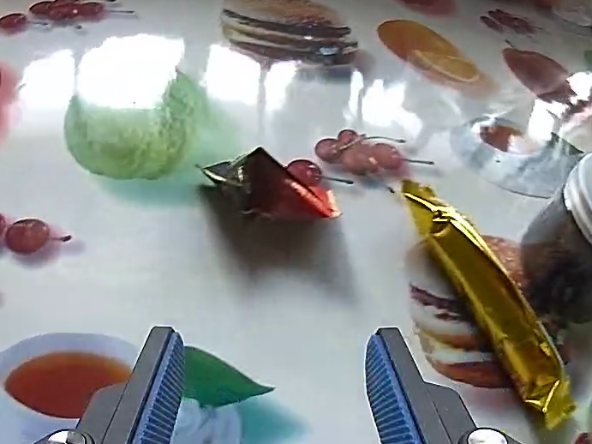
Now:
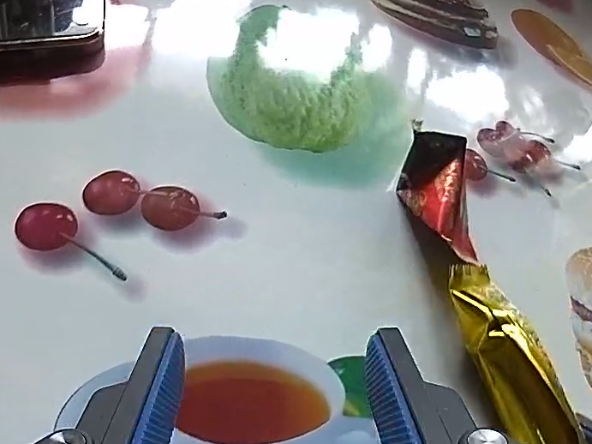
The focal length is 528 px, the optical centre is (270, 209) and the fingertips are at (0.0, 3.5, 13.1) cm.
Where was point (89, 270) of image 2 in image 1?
out of view
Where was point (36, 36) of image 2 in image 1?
out of view
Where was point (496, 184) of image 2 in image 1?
[331, 189]
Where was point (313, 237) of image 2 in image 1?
[143, 251]
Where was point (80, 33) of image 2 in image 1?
out of view
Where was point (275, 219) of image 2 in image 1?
[111, 238]
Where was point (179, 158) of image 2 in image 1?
[37, 195]
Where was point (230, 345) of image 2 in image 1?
[67, 339]
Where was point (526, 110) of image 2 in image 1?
[376, 116]
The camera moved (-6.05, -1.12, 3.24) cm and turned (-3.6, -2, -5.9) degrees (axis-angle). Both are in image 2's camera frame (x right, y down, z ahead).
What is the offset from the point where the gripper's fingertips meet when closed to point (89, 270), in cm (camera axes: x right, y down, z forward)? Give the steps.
In image 1: out of view, so can't triangulate
Depth ≈ 15.4 cm
Right of the camera ≈ -5.5 cm
Down from the camera ≈ 1.9 cm
Offset = (right, down, depth) − fingertips = (-5.5, 1.9, 15.4) − (0.0, 3.5, 13.1) = (-5.5, -1.6, 2.3) cm
Between the fingers? no
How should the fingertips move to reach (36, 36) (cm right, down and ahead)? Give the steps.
In image 1: out of view, so can't triangulate
Depth ≈ 18.7 cm
Right of the camera ≈ -9.3 cm
Down from the camera ≈ -6.9 cm
Offset = (right, down, depth) − fingertips = (-9.3, -6.9, 18.7) − (0.0, 3.5, 13.1) = (-9.3, -10.4, 5.6) cm
Between the fingers? no
